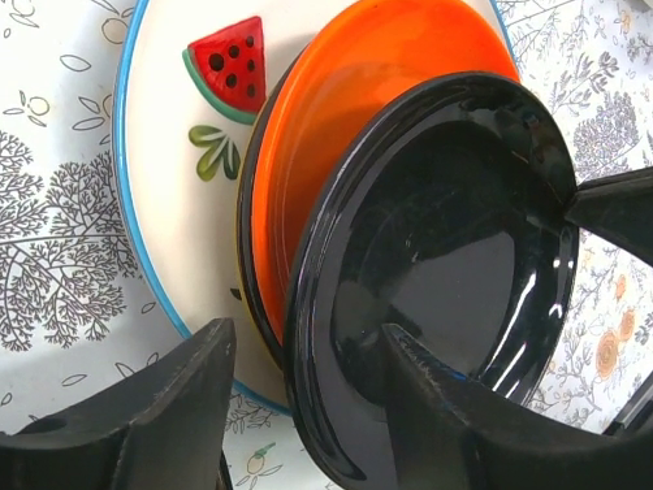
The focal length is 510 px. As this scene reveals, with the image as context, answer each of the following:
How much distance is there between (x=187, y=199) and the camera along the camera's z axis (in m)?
0.157

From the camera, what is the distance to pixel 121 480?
60 mm

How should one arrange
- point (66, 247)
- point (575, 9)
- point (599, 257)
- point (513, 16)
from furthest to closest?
point (599, 257), point (575, 9), point (513, 16), point (66, 247)

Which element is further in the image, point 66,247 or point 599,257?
point 599,257

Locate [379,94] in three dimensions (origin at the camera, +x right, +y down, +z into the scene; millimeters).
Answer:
(18, -51, 176)

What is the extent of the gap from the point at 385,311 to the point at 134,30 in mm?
111

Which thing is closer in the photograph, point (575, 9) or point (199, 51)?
point (199, 51)

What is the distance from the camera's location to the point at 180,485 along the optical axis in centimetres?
8.7

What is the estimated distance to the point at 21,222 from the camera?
0.149 meters

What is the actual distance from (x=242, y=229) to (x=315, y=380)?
4.6cm

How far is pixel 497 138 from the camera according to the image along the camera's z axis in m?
0.183

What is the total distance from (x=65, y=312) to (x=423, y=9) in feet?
0.502

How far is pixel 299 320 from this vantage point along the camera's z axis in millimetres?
130

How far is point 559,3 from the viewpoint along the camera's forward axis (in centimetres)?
33.7

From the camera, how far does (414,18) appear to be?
17.5 cm

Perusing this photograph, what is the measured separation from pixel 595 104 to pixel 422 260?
0.276 m

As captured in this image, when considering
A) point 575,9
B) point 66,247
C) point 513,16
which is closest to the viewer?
point 66,247

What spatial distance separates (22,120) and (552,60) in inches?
12.15

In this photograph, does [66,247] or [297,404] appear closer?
[297,404]

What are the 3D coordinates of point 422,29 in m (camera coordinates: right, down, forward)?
(0.033, -0.074, 0.180)

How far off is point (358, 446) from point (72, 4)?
0.526 ft

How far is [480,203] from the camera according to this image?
19.2 cm

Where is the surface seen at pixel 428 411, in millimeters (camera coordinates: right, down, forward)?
(18, 29, 87)
